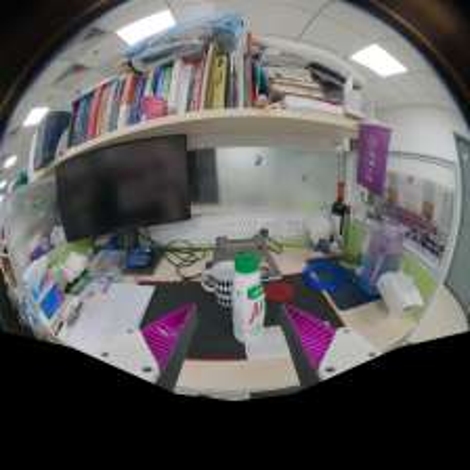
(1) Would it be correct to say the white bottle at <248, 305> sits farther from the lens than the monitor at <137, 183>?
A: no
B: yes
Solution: A
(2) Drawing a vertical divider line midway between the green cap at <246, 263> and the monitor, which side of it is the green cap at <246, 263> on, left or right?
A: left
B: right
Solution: B
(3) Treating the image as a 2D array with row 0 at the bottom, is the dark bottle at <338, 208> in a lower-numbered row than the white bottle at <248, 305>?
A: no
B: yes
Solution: A
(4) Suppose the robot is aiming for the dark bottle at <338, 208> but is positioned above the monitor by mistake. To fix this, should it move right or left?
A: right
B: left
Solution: A
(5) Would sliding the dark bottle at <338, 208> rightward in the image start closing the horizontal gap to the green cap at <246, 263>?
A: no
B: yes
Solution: A
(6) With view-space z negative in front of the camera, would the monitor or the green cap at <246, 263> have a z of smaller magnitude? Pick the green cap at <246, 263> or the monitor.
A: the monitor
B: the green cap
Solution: B
